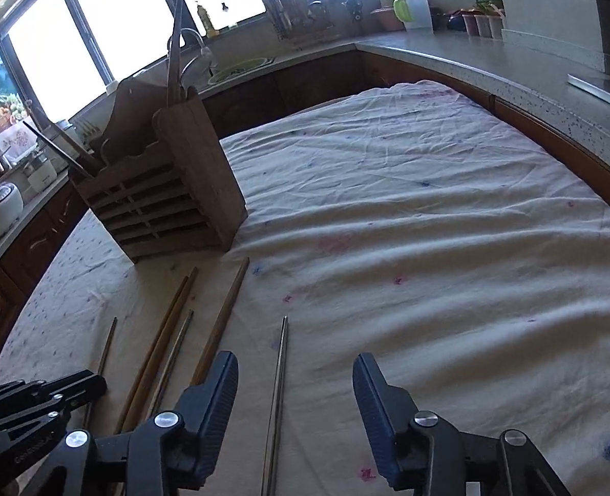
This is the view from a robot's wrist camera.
the depth at the kitchen counter at [517, 75]?
About 31.5 cm.
does the point at [62, 167] exceed 300 cm in distance from the camera
no
With the point at [85, 167] as zero, what's the depth of the point at [47, 184]?
Something like 96.5 cm.
Find how much deeper the point at [487, 84] is than the point at [163, 146] in this image.
About 12.7 cm.
depth from camera for the point at [419, 473]
Looks like 5.9 cm.
What's the depth of the point at [460, 287] in this frame?
Approximately 17.4 cm.
